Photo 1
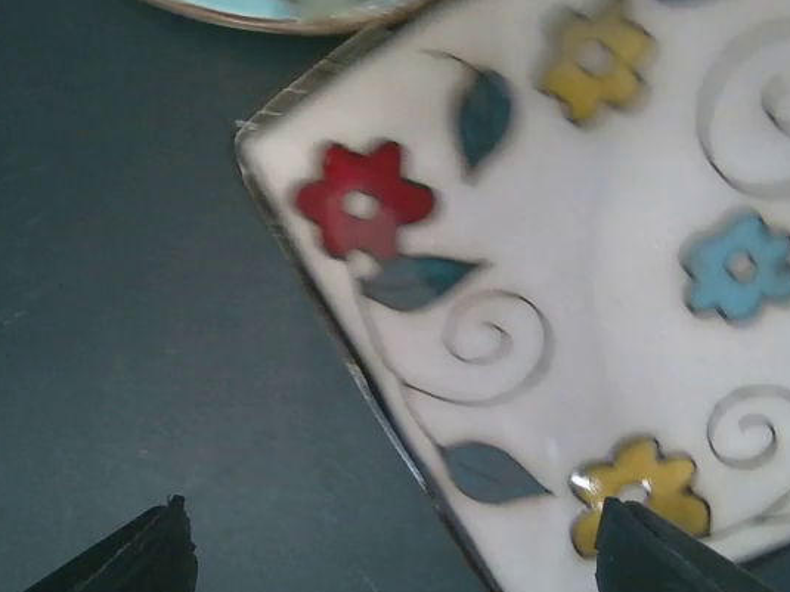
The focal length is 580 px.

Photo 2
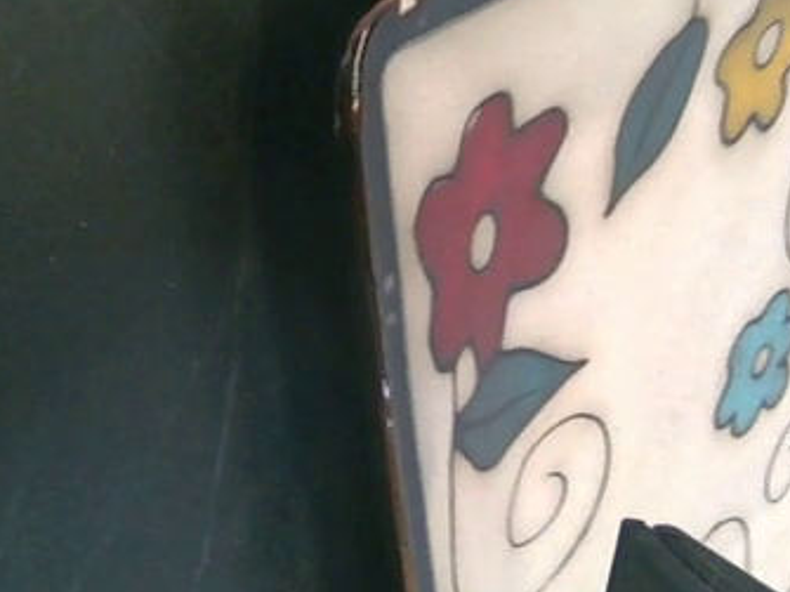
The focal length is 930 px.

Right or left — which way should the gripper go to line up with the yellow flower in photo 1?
right

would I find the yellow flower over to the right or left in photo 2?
right

